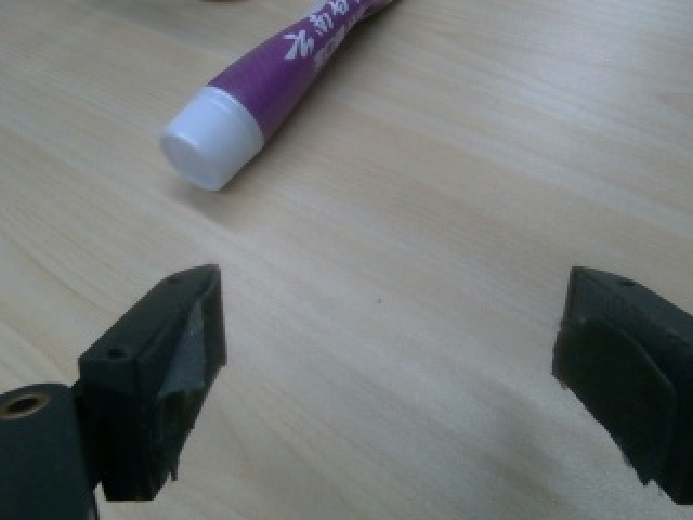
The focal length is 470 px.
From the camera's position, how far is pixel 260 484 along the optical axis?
12.1 cm

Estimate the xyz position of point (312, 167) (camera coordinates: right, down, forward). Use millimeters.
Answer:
(-13, -35, 178)

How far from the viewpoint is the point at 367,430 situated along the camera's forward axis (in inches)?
4.97

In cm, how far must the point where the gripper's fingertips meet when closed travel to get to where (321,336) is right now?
3.7

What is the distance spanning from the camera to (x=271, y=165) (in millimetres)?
180

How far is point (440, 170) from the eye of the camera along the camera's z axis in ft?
0.56

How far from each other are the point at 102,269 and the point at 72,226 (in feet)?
0.09

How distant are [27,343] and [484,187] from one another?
160 mm

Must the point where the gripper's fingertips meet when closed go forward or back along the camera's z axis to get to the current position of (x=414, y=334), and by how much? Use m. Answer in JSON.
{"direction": "forward", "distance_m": 0.027}

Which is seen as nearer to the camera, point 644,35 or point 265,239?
point 265,239

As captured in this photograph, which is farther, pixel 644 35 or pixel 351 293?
pixel 644 35

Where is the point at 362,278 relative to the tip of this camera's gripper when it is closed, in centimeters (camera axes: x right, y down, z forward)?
(-0.4, -0.1, 3.8)

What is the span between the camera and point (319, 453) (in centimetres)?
12.4

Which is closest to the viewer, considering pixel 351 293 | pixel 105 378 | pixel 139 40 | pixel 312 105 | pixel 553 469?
pixel 105 378

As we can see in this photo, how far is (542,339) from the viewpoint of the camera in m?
0.14

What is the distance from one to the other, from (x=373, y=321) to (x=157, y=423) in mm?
84

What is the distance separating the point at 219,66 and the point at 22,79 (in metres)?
0.10

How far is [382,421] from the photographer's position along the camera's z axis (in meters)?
0.13

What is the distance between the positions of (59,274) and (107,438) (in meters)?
0.12

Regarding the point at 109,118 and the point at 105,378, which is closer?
the point at 105,378

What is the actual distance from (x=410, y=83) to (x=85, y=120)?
0.14 meters

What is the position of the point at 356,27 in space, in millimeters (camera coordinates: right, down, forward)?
(5, -111, 223)

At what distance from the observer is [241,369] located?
0.453ft

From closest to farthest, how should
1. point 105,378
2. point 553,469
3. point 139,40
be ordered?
point 105,378, point 553,469, point 139,40

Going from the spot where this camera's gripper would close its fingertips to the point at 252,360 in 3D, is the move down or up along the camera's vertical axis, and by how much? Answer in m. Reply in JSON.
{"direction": "down", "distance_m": 0.023}

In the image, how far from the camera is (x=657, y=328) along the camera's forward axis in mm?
69

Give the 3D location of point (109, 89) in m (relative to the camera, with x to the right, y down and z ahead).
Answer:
(-0.108, -0.078, 0.214)
